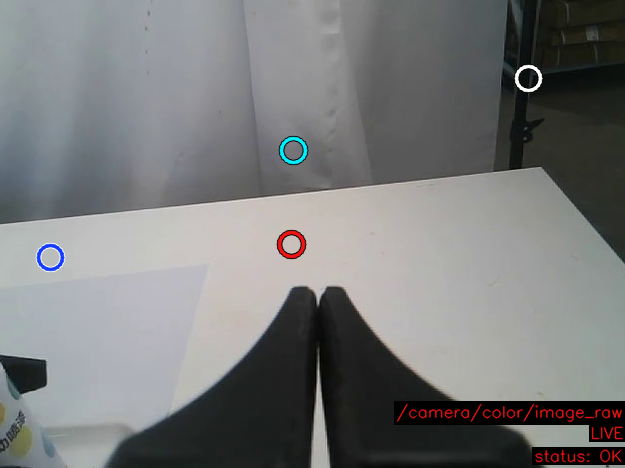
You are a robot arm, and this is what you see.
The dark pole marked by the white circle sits 0.886 m from the camera.
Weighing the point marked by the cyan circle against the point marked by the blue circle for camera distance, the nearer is the point marked by the blue circle.
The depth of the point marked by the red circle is 0.572 m.
